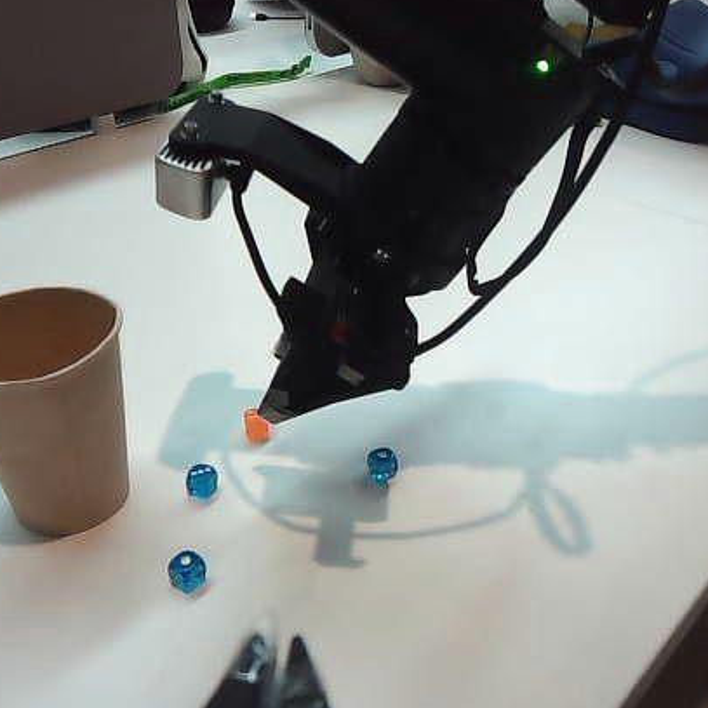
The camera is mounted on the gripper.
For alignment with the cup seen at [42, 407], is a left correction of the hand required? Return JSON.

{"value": true}

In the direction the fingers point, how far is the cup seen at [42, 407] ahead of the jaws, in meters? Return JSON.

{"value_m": 0.192}

